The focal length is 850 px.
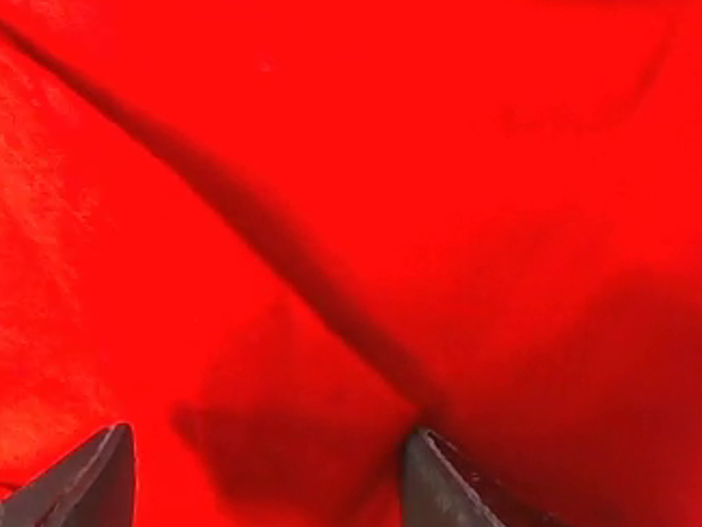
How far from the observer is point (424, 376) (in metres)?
0.143

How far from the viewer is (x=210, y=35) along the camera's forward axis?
141mm

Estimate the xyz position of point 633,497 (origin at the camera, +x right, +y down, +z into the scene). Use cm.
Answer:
(4.4, 3.7, 13.4)

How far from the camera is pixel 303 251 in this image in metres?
0.144

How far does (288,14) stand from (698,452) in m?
0.091

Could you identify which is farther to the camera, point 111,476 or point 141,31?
point 141,31

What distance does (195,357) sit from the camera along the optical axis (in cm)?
15.4

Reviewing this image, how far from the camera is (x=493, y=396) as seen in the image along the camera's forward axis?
139mm

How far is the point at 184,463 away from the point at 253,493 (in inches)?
0.64

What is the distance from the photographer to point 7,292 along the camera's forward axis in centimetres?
17.8

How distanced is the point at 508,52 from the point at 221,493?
0.308 ft

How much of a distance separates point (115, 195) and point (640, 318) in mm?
91

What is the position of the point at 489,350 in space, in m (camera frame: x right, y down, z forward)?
(0.022, 0.014, 0.138)

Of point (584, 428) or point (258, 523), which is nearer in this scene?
point (584, 428)

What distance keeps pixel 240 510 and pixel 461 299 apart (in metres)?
0.061

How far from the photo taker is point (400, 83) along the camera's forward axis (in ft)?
0.431

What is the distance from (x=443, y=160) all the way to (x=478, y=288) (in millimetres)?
21

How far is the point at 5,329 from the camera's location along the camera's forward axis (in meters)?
0.181

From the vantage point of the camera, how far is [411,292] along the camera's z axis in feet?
0.457

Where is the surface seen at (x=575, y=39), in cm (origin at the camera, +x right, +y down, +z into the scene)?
(3.0, -3.0, 12.1)
